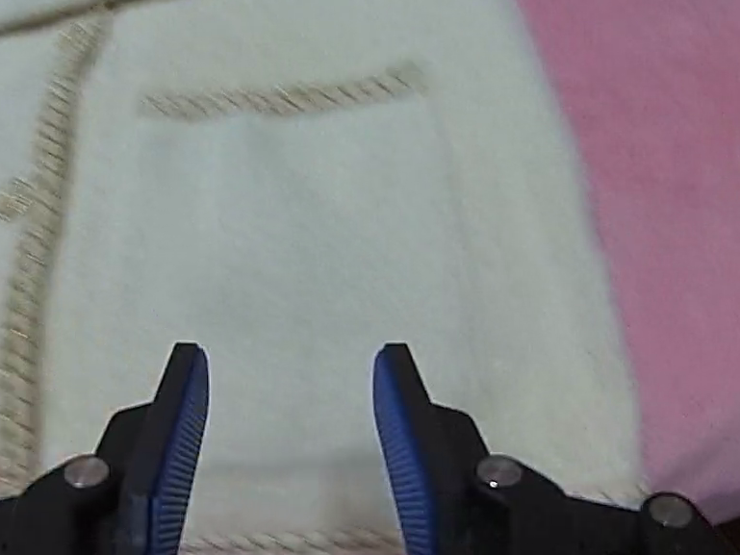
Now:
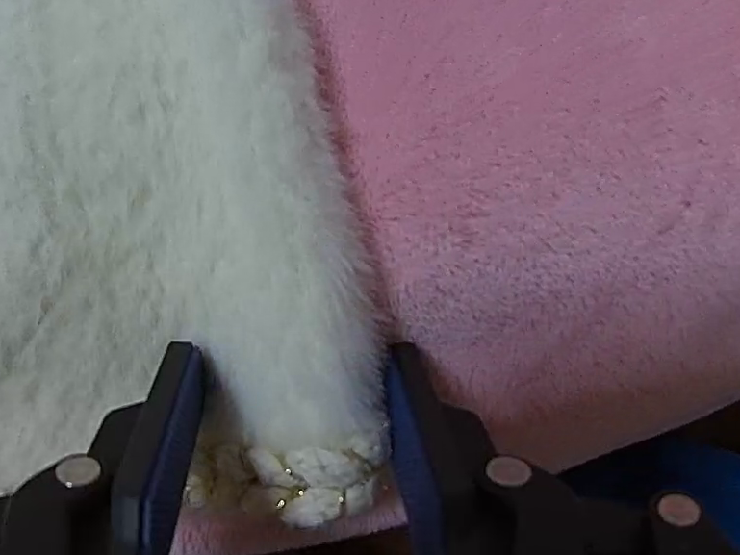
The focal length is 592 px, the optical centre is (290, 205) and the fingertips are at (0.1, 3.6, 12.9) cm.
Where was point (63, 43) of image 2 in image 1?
[483, 266]
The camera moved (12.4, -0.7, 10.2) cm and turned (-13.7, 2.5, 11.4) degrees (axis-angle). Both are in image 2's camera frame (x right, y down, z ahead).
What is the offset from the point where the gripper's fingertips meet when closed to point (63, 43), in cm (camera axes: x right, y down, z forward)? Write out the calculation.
Same point in image 1: (483, 266)
Lens distortion: too large to triangulate
Estimated depth ≈ 13.6 cm
Right of the camera ≈ -5.7 cm
Down from the camera ≈ -4.0 cm
Offset = (right, down, depth) - fingertips = (-5.7, -4.0, 13.6) - (0.1, 3.6, 12.9) = (-5.8, -7.6, 0.7) cm
Is that point where the fingertips would close? no
